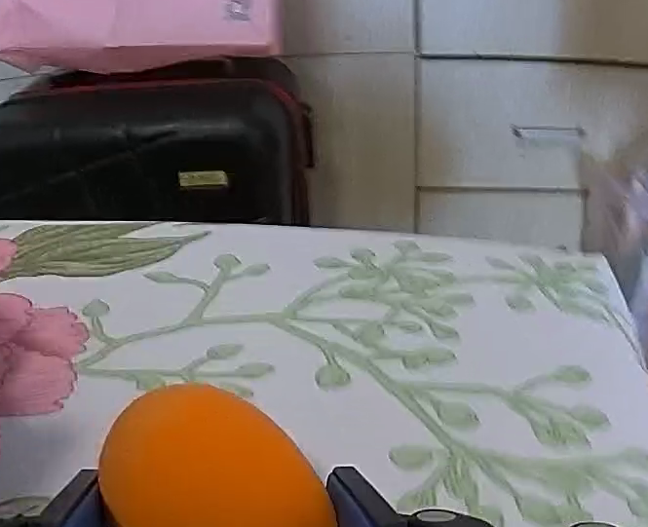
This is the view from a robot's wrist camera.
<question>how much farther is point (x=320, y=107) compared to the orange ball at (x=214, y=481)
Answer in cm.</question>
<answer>78.8 cm</answer>
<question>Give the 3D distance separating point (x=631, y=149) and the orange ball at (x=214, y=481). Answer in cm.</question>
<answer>92.1 cm</answer>
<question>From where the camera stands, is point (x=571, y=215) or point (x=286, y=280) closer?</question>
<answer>point (x=286, y=280)</answer>
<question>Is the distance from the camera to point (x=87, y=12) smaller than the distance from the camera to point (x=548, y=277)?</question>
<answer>no</answer>
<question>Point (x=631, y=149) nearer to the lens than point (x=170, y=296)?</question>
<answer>no</answer>
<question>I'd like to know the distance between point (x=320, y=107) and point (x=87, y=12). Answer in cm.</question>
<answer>32.8 cm</answer>
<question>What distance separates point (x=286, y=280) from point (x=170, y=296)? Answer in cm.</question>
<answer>3.9 cm</answer>
